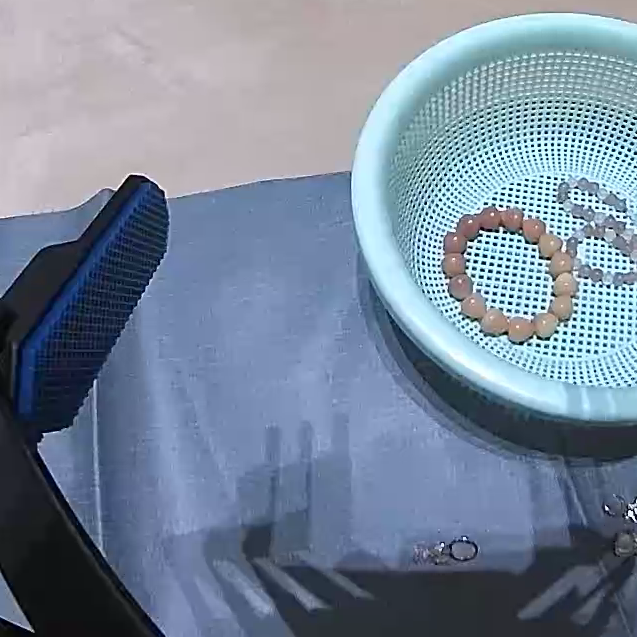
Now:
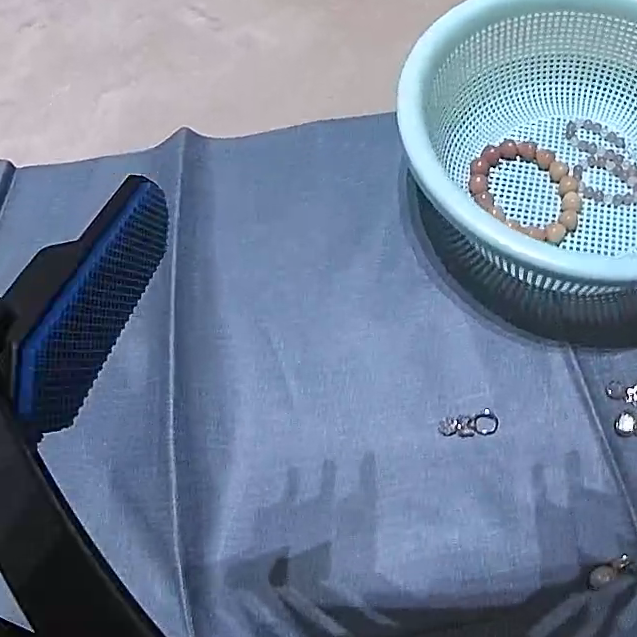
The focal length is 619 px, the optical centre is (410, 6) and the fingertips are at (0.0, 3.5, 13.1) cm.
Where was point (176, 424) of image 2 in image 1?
[106, 536]
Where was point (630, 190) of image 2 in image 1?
[633, 266]
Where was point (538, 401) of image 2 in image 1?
[524, 521]
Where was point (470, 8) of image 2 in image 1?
[445, 51]
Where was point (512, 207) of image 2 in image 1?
[494, 292]
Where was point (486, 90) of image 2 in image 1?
[463, 145]
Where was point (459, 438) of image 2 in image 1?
[432, 564]
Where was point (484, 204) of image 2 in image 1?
[459, 292]
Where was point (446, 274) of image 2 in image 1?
[415, 375]
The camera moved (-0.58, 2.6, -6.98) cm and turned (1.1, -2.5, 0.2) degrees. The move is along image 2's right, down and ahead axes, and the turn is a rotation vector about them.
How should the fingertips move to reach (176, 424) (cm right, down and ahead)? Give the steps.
Same point in image 1: (106, 536)
Lens distortion: too large to triangulate
Estimated depth ≈ 22.4 cm
Right of the camera ≈ -10.9 cm
Down from the camera ≈ 19.5 cm
Offset = (right, down, depth) - fingertips = (-10.9, 19.5, 22.4) - (0.0, 3.5, 13.1) = (-10.9, 16.0, 9.3) cm
Between the fingers? no
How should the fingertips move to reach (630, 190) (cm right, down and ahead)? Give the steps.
Same point in image 1: (633, 266)
Lens distortion: too large to triangulate
Estimated depth ≈ 34.1 cm
Right of the camera ≈ 13.1 cm
Down from the camera ≈ 11.0 cm
Offset = (right, down, depth) - fingertips = (13.1, 11.0, 34.1) - (0.0, 3.5, 13.1) = (13.1, 7.5, 21.0) cm
Between the fingers? no
